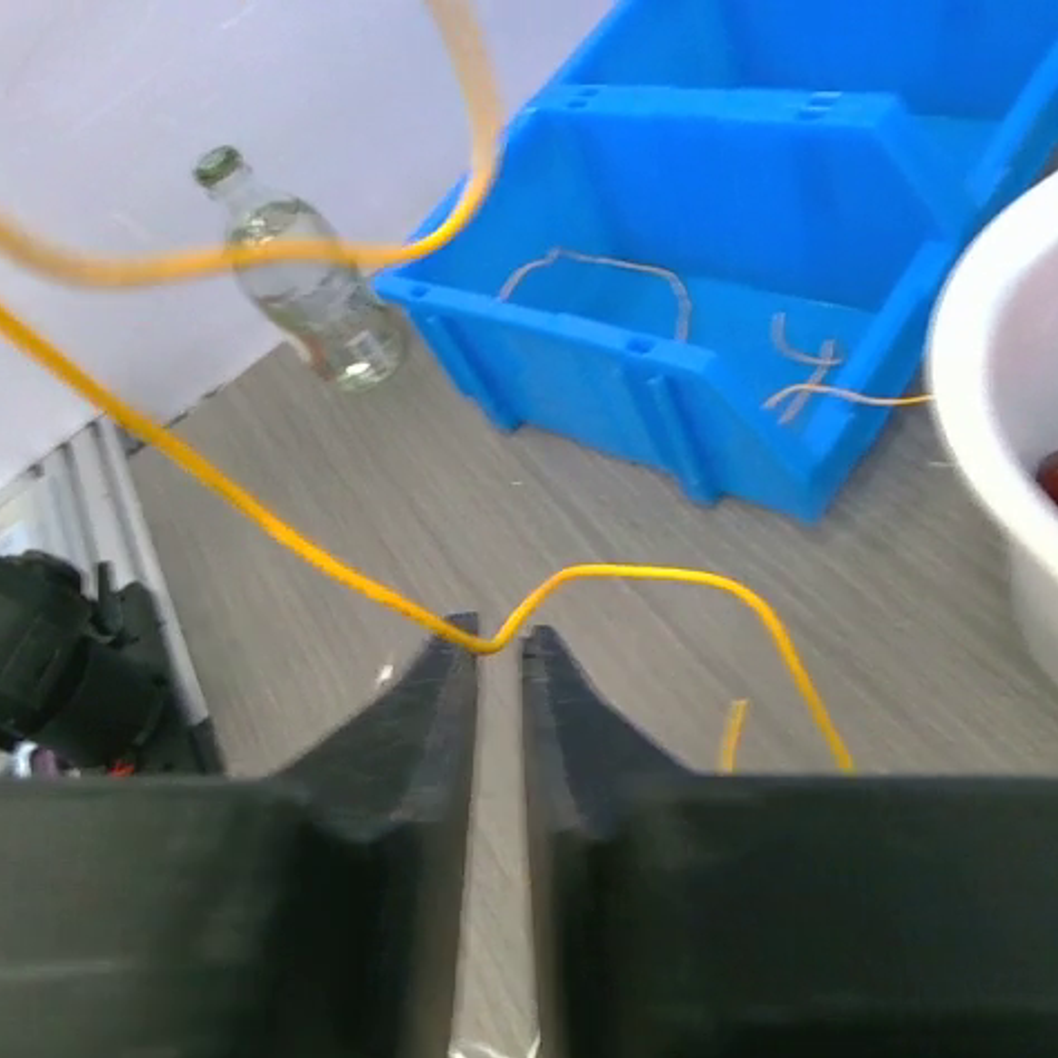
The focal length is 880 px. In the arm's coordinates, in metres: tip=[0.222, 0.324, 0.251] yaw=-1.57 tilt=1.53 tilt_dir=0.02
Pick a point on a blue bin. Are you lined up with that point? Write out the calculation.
Blue bin: at (804, 157)
Going straight down, the gripper lands at: (741, 937)
Error right in the image: about 0.094 m
Error up in the image: about 0.301 m
Image right, in the arm's axes = (cos(yaw), sin(yaw)) = (cos(-1.57), sin(-1.57)) = (0.001, -1.000)
Image up, in the arm's axes = (-sin(yaw), cos(yaw)) = (1.000, 0.001)
Move = error right * image right + error up * image up = 0.094 * (0.001, -1.000) + 0.301 * (1.000, 0.001) = (0.301, -0.094) m
Target = tip + move = (0.222, 0.324) + (0.301, -0.094) = (0.523, 0.230) m
Length of the move = sqrt(0.301^2 + (-0.094)^2) = 0.315 m
Lined up (within 0.02 m)? 0.315 >= 0.02, so no
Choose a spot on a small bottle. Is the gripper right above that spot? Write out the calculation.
Small bottle: at (342, 329)
Going straight down, the gripper lands at: (741, 937)
Error right in the image: about -0.181 m
Error up in the image: about 0.354 m
Image right, in the arm's axes = (cos(yaw), sin(yaw)) = (cos(-1.57), sin(-1.57)) = (0.001, -1.000)
Image up, in the arm's axes = (-sin(yaw), cos(yaw)) = (1.000, 0.001)
Move = error right * image right + error up * image up = -0.181 * (0.001, -1.000) + 0.354 * (1.000, 0.001) = (0.354, 0.181) m
Target = tip + move = (0.222, 0.324) + (0.354, 0.181) = (0.576, 0.505) m
Length of the move = sqrt(0.354^2 + 0.181^2) = 0.398 m
Lined up (within 0.02 m)? 0.398 >= 0.02, so no
